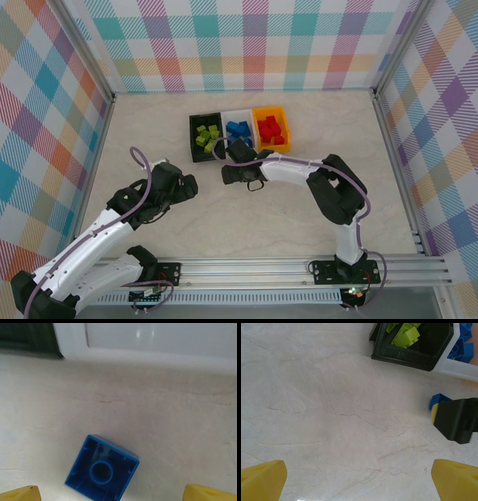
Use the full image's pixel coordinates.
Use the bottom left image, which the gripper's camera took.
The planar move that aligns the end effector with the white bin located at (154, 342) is 19 mm to the right and 73 mm up.
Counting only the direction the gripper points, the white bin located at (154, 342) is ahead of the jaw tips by 20 mm.
